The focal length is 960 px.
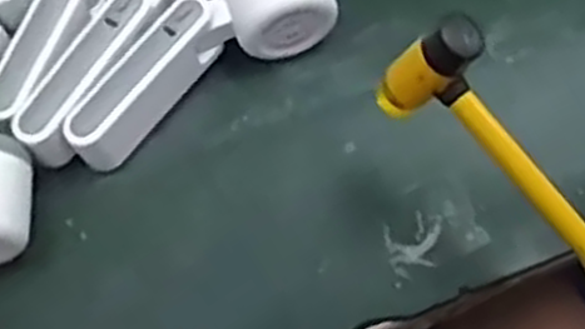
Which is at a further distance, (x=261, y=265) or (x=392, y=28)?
(x=392, y=28)

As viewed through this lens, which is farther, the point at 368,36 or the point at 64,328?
the point at 368,36

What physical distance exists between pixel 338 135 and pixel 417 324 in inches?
4.46

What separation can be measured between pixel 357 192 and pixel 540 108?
0.115 metres

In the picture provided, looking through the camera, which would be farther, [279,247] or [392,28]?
[392,28]

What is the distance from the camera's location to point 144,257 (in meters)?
0.520

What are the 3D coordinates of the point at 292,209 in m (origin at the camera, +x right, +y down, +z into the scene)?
(0.000, 0.024, 0.524)

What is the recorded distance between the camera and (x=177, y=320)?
1.660 ft

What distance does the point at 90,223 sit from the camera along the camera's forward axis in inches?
20.92

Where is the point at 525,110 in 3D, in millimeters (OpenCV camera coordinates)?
(132, -30, 536)

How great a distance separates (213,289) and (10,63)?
0.163 meters

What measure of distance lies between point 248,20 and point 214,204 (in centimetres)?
10.2

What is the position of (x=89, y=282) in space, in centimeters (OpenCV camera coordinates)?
(-10.4, 6.0, 52.0)

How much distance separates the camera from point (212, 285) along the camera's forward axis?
51.0cm

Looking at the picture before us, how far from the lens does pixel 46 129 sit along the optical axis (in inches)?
20.28

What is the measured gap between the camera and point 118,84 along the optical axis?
0.521 m

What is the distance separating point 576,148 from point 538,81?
45mm

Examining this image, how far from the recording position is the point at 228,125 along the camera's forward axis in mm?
546

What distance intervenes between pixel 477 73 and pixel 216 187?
0.529ft

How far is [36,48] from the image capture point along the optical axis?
0.536 m

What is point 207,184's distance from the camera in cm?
53.2
